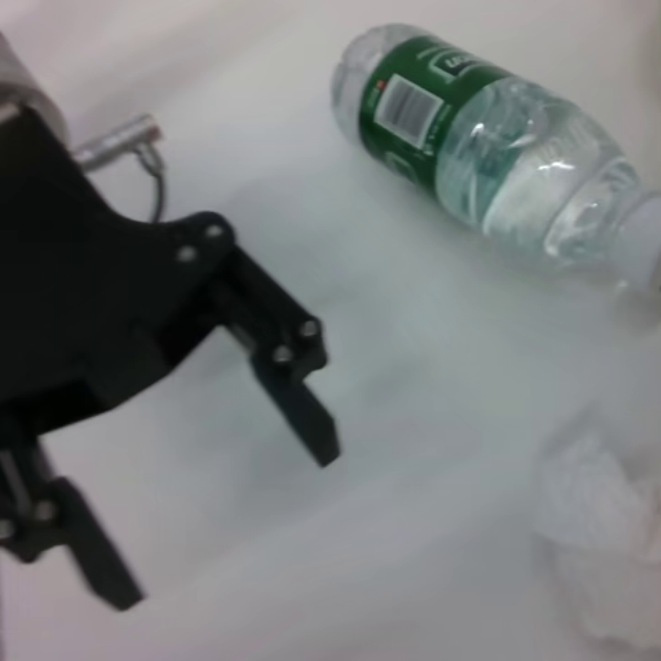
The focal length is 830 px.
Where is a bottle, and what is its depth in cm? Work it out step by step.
Pixel: (517, 153)
Endpoints: (478, 233), (553, 96)
Span in the image = sqrt((553 - 478)^2 + (233 - 96)^2) = 156 px
Actual span: about 5.8 cm
Distance from the camera = focal length * actual span / span in the image = 830 * 5.8 / 156 = 30.9 cm
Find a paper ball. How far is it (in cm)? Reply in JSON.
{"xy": [641, 558], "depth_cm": 26.2}
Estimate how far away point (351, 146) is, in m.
0.412
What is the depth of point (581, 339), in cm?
31.1
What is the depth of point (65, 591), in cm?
32.5
